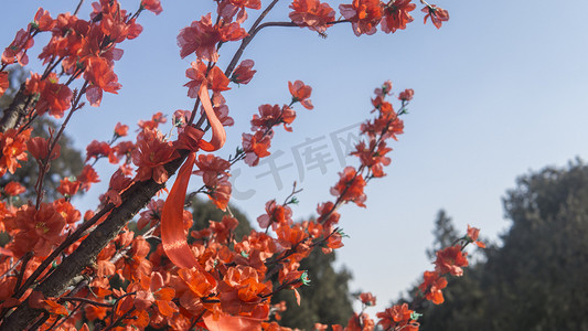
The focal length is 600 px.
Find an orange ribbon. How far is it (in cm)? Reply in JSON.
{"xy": [181, 185], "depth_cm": 52.3}
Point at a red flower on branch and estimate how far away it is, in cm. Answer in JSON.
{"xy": [152, 156], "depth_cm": 52.6}
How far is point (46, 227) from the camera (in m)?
0.532
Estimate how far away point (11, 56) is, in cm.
69.5
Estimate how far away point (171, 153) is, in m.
0.530
